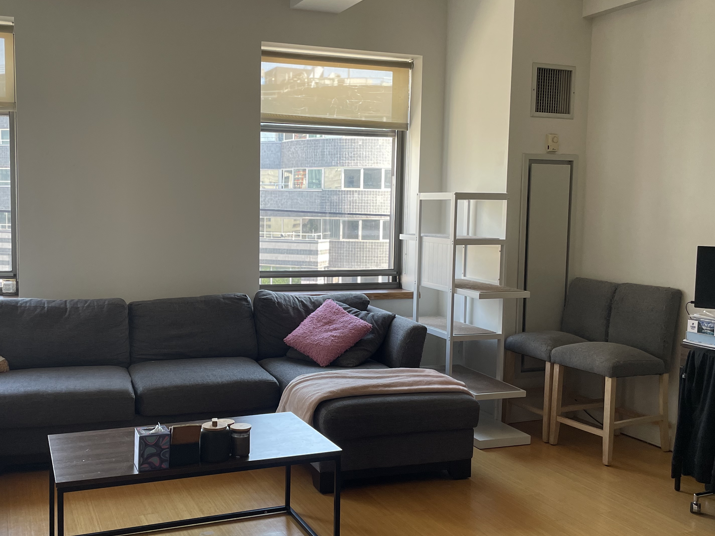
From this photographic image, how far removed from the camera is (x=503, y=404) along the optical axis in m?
4.79

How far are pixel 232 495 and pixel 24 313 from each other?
160cm

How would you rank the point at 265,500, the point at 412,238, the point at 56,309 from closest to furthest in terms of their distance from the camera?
the point at 265,500 < the point at 56,309 < the point at 412,238

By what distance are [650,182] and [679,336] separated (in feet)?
3.04

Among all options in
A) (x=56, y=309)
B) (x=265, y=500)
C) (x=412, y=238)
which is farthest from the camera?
(x=412, y=238)

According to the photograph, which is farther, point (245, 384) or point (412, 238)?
point (412, 238)

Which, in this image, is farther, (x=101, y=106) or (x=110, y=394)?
(x=101, y=106)

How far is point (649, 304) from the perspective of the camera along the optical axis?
4434mm

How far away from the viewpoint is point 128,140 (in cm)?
447

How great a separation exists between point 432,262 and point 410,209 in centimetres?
49

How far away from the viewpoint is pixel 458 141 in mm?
5181

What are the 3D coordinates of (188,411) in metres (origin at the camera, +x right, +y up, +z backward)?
(-0.88, -0.75, -3.83)

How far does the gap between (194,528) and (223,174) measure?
2.33 metres

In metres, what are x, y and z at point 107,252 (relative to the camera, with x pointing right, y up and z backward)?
(-1.53, 0.09, -4.46)

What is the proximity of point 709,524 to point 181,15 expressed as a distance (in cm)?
395

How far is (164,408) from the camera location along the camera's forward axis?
376 cm

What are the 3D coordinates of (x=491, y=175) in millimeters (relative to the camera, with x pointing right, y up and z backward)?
(856, 596, -4846)

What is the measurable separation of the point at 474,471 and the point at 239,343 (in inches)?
61.5

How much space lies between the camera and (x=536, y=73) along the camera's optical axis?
4.76 m

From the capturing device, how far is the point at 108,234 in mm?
4455

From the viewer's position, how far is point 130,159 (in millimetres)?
4479

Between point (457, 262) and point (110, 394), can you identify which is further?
point (457, 262)

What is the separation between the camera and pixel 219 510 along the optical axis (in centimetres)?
333
